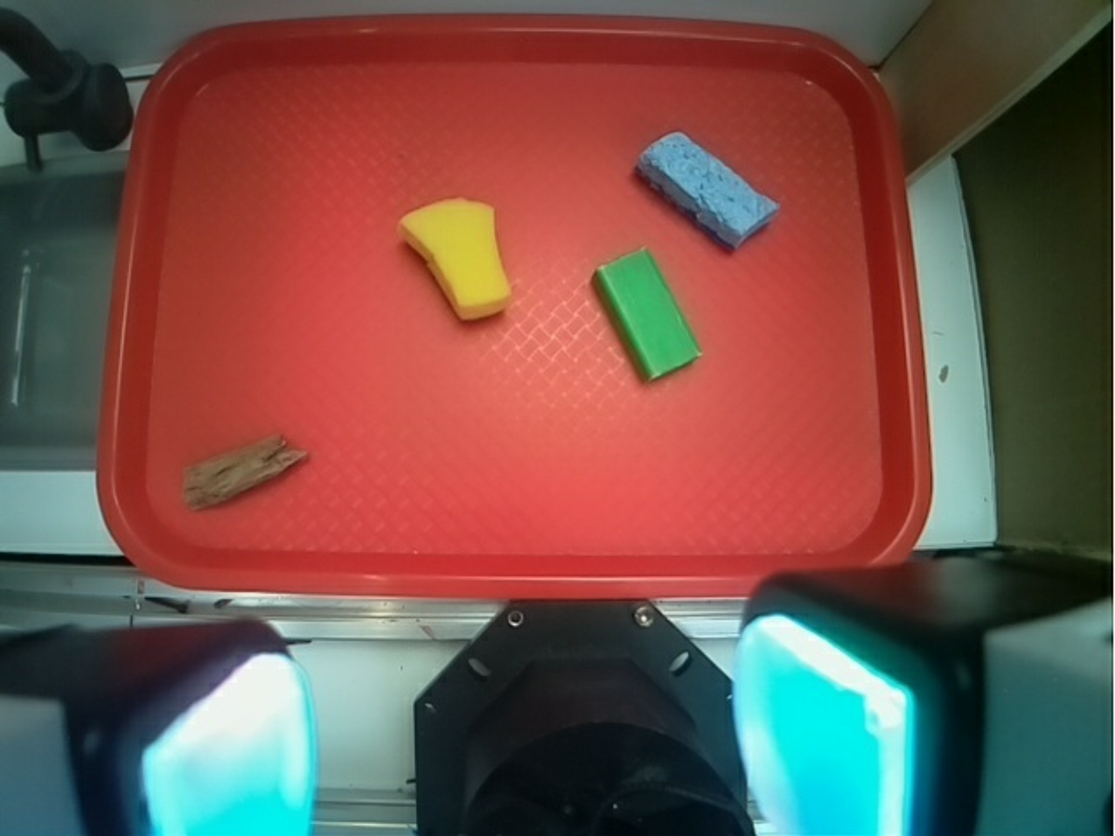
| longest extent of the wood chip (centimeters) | 6.3 |
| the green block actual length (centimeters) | 6.5 |
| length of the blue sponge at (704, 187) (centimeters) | 7.2 |
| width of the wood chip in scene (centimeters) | 2.2 |
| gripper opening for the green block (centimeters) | 3.4 |
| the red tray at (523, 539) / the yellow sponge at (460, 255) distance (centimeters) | 14.7 |
